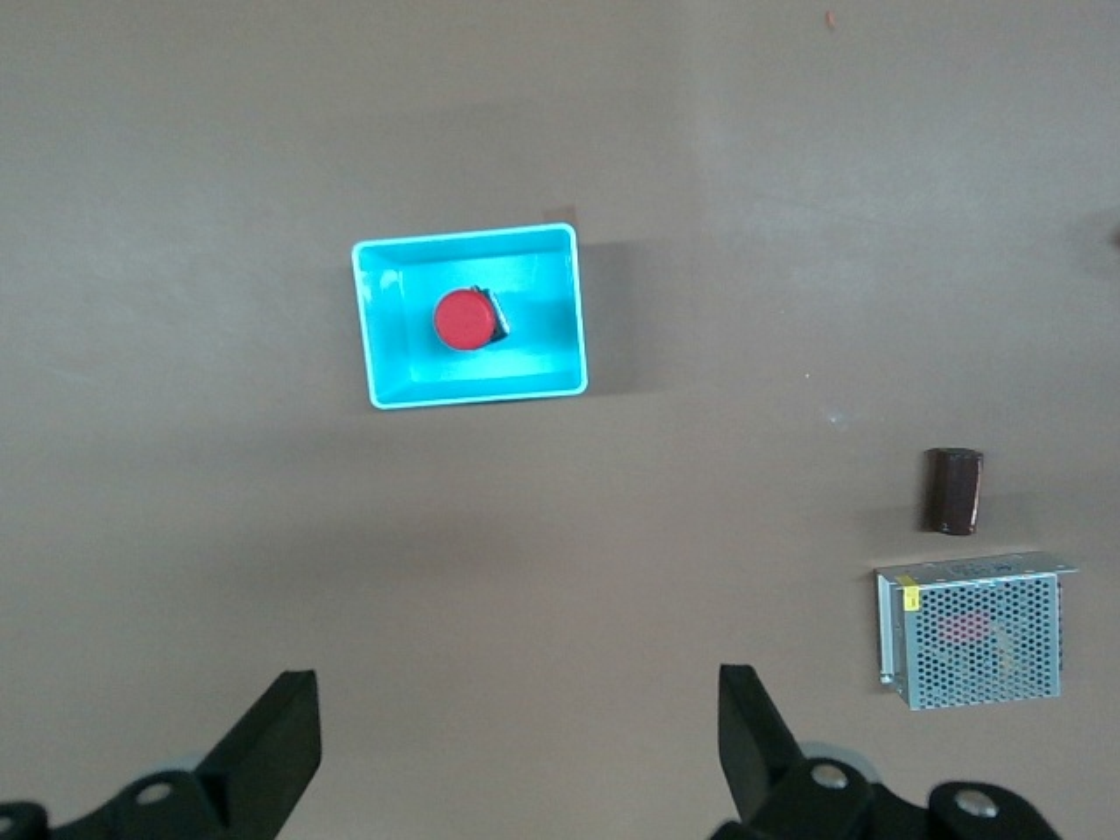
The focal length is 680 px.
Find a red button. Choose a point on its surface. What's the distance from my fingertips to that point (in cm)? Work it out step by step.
Where the fingertips would meet: pixel (522, 684), depth ≈ 16.4 cm
Red button: pixel (464, 314), depth ≈ 40.9 cm
Ahead = object depth − fingertip depth = 40.9 − 16.4 = 24.5 cm
Right of the fingertips ≈ -5.0 cm
Down from the fingertips ≈ -13.1 cm
Straight-line distance = √(ahead² + right² + down²) = √(24.5² + (-5.0)² + (-13.1)²) = 28.2 cm
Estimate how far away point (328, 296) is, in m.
0.509
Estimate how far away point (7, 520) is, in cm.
55.1
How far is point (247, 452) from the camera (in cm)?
53.3
